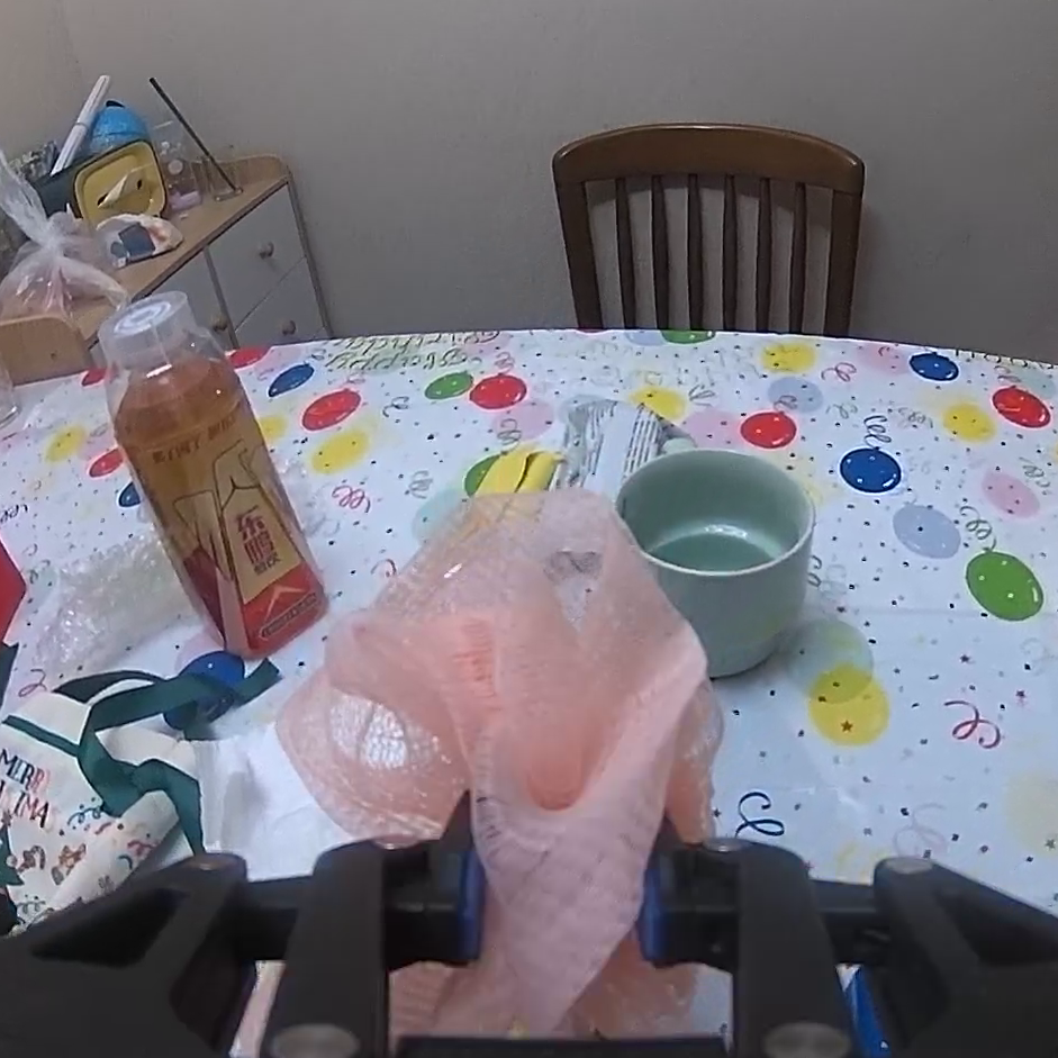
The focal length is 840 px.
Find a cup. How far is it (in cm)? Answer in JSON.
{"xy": [724, 526], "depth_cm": 40.8}
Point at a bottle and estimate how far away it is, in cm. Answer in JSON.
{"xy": [187, 430], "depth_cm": 34.0}
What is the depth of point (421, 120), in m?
1.123
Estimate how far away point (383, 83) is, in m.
1.079
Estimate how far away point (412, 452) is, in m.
0.552
